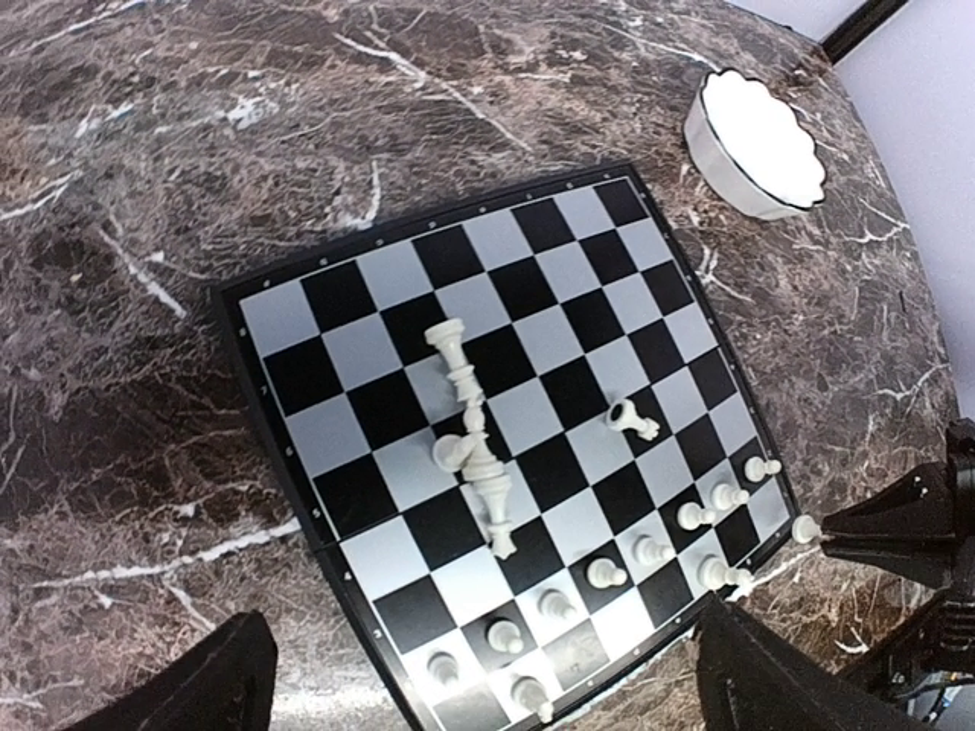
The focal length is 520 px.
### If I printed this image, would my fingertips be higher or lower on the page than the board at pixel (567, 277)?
lower

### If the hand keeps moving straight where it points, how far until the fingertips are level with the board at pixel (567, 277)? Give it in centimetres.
22.7cm

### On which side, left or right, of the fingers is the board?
right

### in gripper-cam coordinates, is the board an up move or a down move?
up

